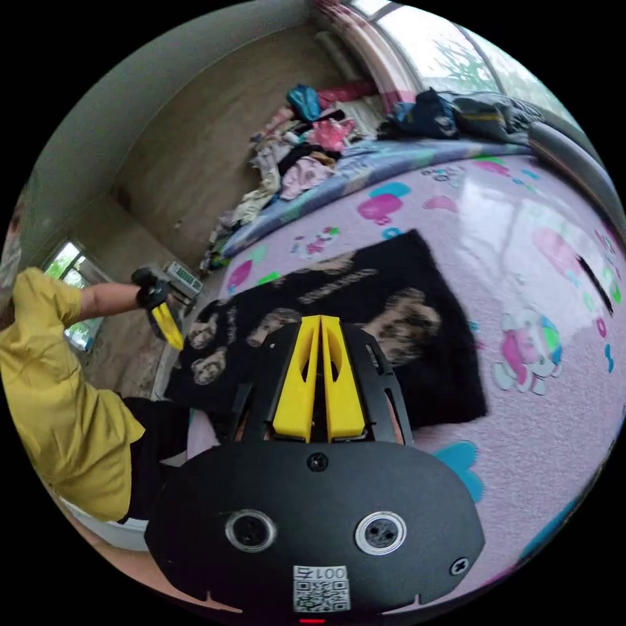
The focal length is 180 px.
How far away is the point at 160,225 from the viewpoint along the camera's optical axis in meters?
2.192

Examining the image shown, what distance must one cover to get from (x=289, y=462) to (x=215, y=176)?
3038mm

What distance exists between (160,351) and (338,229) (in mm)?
3060

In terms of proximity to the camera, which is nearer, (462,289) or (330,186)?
(462,289)

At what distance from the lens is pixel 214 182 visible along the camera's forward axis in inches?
76.66

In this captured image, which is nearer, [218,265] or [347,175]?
[347,175]

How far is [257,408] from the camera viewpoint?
0.212 ft

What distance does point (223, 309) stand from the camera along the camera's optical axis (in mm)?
438

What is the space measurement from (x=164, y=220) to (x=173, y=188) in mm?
604

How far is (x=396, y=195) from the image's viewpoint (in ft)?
1.408

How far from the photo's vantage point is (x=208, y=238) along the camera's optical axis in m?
2.643

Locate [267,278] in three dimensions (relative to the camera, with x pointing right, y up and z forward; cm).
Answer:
(-13.4, 11.5, 50.4)

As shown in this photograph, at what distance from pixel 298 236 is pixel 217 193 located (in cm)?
255.7

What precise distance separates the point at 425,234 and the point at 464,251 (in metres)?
0.091

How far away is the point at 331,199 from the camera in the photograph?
57.3 cm

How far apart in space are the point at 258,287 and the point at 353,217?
0.322m

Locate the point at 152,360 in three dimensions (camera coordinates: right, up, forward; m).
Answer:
(-2.429, -0.621, 2.093)

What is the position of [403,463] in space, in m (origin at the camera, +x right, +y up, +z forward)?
(0.027, -0.043, 0.041)

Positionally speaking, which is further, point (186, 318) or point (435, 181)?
point (186, 318)

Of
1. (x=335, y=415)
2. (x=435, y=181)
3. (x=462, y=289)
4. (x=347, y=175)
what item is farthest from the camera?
(x=347, y=175)

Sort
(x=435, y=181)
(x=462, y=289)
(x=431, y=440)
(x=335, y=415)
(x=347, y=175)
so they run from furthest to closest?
(x=347, y=175), (x=435, y=181), (x=462, y=289), (x=431, y=440), (x=335, y=415)

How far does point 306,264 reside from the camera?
0.447 m

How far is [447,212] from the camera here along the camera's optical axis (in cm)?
30.7
